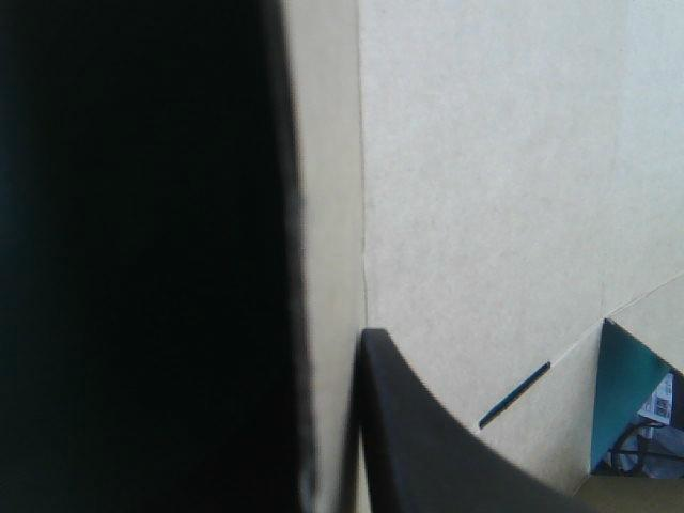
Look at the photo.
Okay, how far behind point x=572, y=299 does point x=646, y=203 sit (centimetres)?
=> 4.0 cm
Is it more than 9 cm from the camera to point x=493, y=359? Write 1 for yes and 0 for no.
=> 1
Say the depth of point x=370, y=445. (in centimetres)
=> 9.5 cm
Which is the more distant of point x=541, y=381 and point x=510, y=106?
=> point x=541, y=381
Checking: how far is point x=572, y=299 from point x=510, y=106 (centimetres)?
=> 11.7 cm
